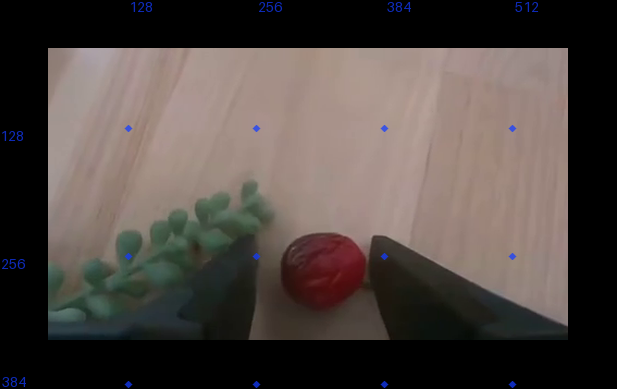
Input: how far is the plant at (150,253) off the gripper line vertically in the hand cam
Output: up: 4 mm
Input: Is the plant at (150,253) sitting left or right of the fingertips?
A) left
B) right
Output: A
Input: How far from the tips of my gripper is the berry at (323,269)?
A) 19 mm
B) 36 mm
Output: A
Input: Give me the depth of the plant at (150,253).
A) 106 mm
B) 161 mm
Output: A
